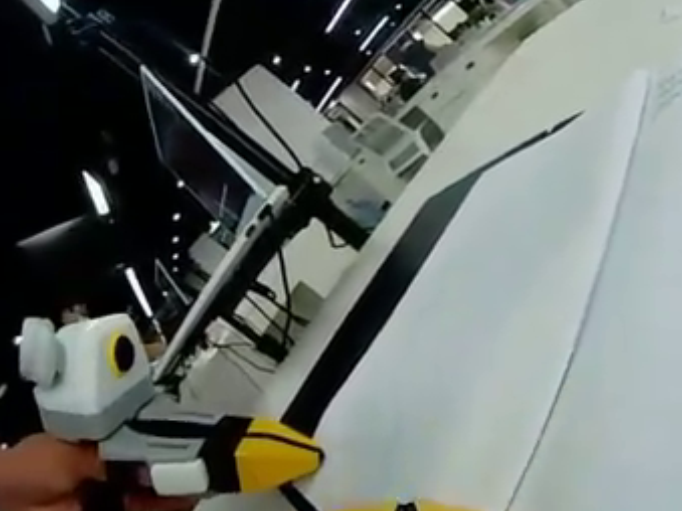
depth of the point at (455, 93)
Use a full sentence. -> The point at (455, 93) has a depth from the camera of 99.9 in.
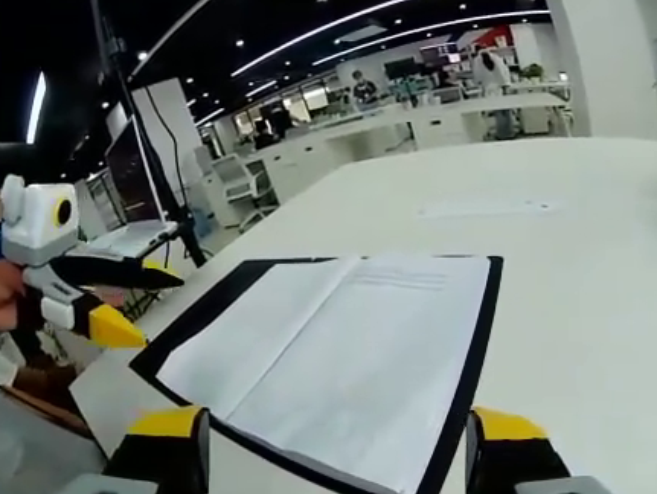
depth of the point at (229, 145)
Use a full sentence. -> The point at (229, 145) has a depth from the camera of 210.8 in.
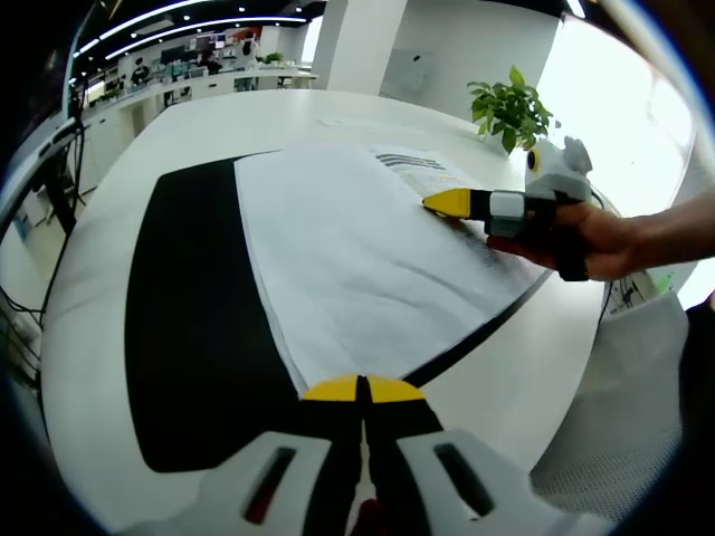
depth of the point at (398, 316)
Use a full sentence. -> The point at (398, 316) has a depth from the camera of 6.0 in.
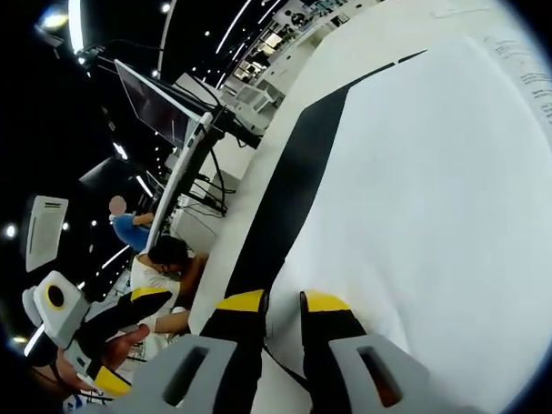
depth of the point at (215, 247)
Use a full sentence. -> The point at (215, 247) has a depth from the camera of 13.4 in.
